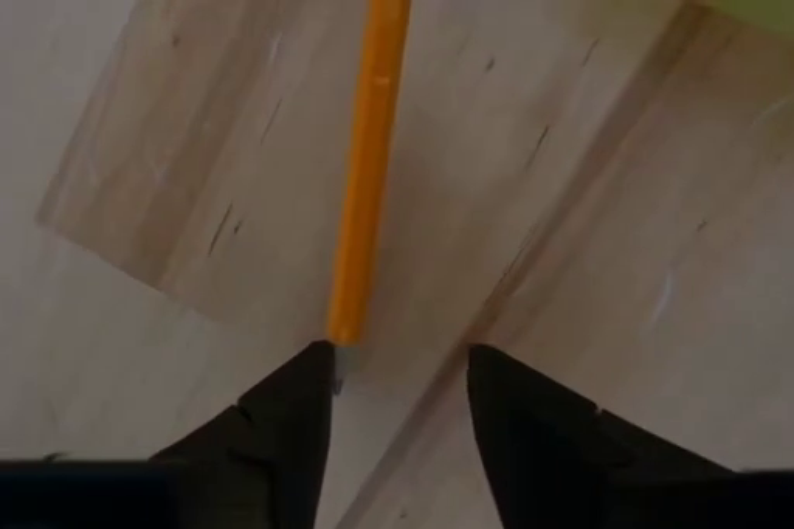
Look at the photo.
Q: In this image, how far are the gripper's fingertips from the orange pencil?
A: Looks like 6.8 centimetres.
